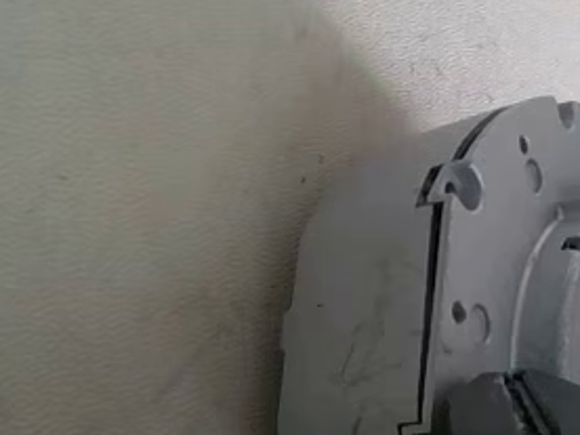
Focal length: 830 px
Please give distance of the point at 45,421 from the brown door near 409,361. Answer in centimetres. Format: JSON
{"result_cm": null}

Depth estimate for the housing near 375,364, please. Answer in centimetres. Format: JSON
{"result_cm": 9.7}

